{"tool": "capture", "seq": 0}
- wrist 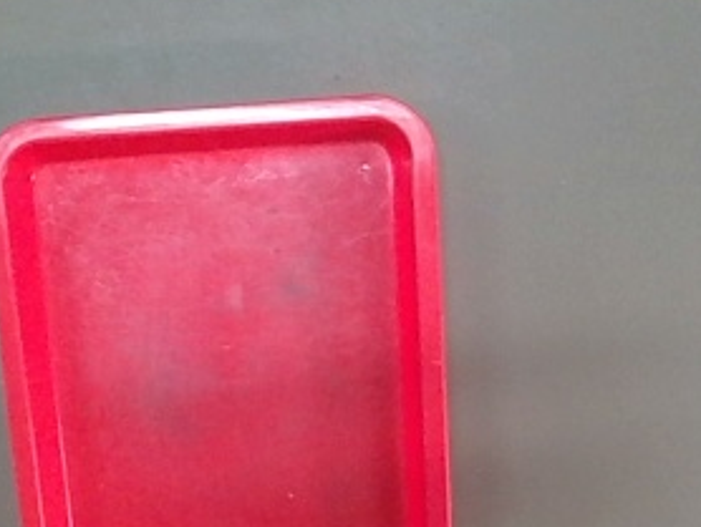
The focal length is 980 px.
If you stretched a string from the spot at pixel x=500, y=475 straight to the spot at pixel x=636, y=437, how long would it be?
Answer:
~8.9 centimeters
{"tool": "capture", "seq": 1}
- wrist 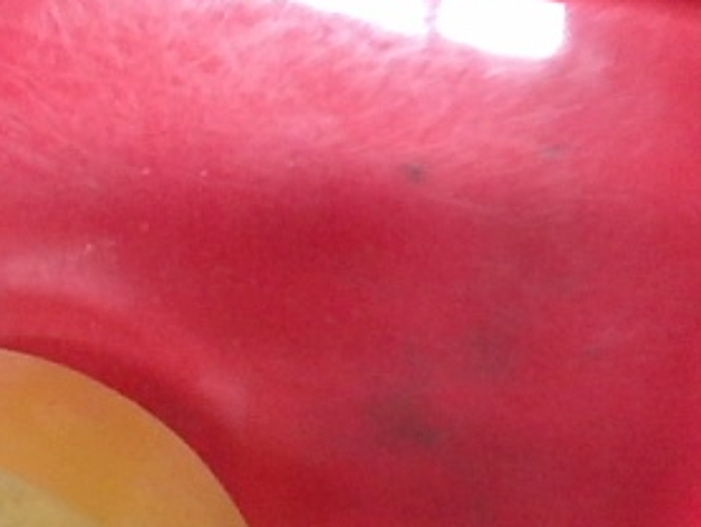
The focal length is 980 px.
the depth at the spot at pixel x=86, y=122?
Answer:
~17.8 centimeters
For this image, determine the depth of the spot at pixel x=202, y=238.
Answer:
~18.3 centimeters
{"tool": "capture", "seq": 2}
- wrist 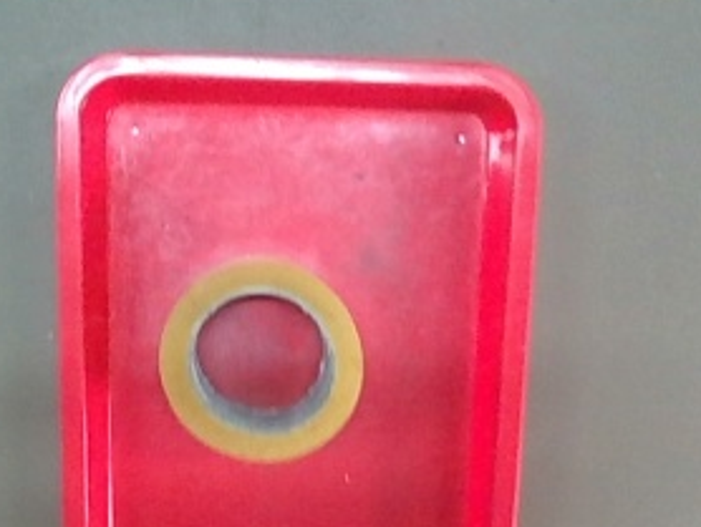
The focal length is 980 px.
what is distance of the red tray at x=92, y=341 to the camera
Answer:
~54.7 centimeters
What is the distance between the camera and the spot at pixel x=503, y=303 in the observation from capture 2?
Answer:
~56.4 centimeters
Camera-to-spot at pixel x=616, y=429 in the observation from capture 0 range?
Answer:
~61.8 centimeters
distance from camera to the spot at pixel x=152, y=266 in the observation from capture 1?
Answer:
~18.3 centimeters
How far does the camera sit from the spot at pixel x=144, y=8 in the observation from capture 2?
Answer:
~55.3 centimeters
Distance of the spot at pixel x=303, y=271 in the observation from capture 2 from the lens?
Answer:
~53.2 centimeters
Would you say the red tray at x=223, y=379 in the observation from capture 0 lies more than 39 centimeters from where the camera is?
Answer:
yes
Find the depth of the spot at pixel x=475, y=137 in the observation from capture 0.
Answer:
~60.0 centimeters
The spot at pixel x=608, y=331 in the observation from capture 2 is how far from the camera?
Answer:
~59.5 centimeters
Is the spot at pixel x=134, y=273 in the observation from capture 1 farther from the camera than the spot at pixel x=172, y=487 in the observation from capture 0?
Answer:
no
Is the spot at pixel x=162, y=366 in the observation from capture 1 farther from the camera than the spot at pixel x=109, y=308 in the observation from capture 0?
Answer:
no
